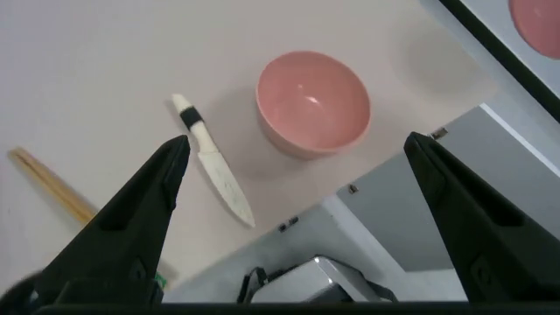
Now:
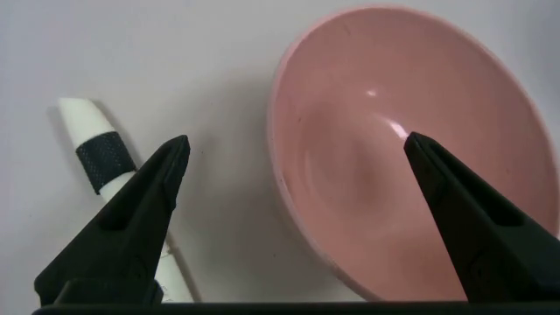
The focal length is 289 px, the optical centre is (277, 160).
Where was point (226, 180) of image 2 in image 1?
[242, 128]
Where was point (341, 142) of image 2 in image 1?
[297, 110]
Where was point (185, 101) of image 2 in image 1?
[221, 94]
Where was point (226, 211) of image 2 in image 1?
[243, 140]
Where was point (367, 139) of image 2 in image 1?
[311, 109]
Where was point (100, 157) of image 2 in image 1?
[189, 115]
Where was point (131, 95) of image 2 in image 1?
[197, 93]
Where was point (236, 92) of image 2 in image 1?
[245, 90]
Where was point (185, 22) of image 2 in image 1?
[218, 59]
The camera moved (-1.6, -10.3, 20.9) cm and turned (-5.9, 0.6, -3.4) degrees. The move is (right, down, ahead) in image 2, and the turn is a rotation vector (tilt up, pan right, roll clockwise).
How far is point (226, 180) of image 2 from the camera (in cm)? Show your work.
Match in image 1: (242, 128)
Lens distortion: small
Corrected for the turn = (242, 128) rotated by (5.9, -0.6, 3.4) degrees = (241, 95)
Shift in y = 95 − 180 = -85 px
Pixels from centre = 95 − 160 = -65 px
Depth = (focal length × move down − pixels from centre × move ahead) / shift = (289 × (-10.3) − (-65) × 20.9) / (-85) = (-2976.7 − (-1358.5)) / (-85) = -1618.2 / (-85) = 19.0 cm
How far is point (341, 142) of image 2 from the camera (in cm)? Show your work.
Match in image 1: (297, 110)
Lens distortion: small
Corrected for the turn = (297, 110) rotated by (5.9, -0.6, 3.4) degrees = (298, 80)
Shift in y = 80 − 142 = -62 px
Pixels from centre = 80 − 160 = -80 px
Depth = (focal length × move down − pixels from centre × move ahead) / shift = (289 × (-10.3) − (-80) × 20.9) / (-62) = (-2976.7 − (-1672)) / (-62) = -1304.7 / (-62) = 21.0 cm
